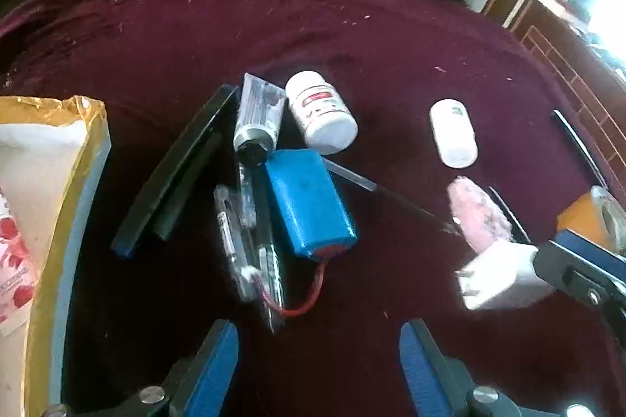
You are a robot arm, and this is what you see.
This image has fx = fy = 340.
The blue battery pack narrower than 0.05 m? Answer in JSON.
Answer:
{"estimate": true}
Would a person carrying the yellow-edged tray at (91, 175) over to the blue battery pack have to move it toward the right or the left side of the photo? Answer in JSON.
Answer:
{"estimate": "right"}
